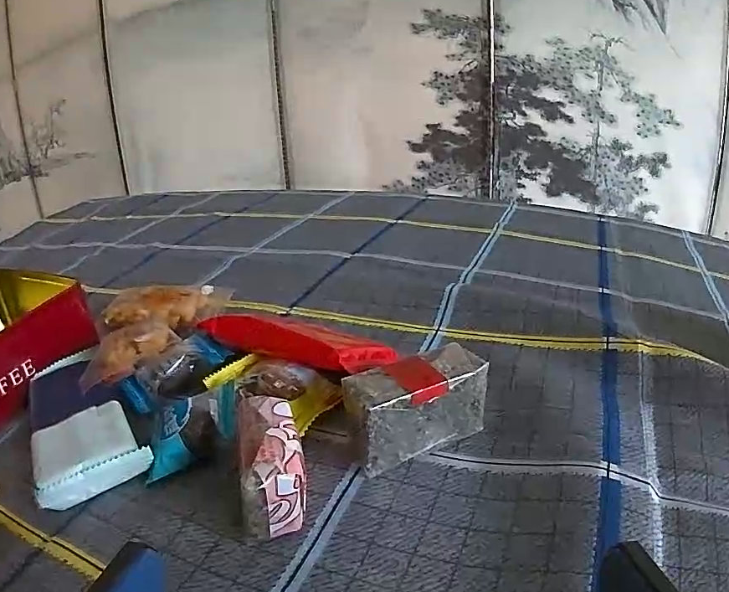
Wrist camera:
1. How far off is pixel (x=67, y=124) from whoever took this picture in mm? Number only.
1355
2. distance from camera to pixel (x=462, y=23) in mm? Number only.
932
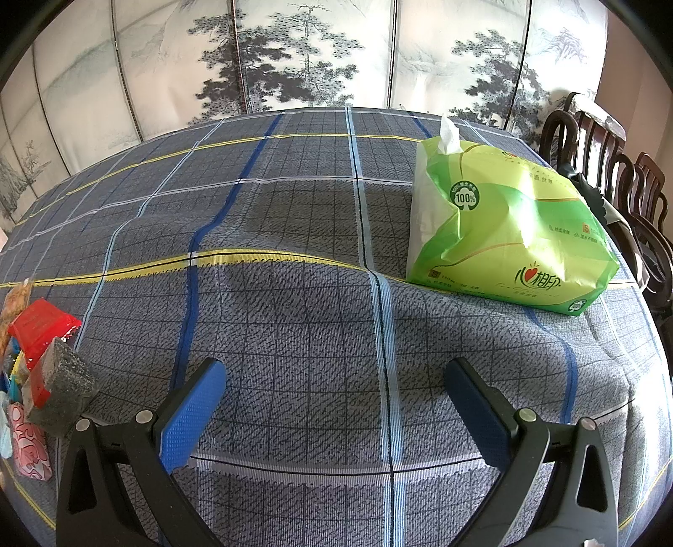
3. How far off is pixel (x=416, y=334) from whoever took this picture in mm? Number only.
116
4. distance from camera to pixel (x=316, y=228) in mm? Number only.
171
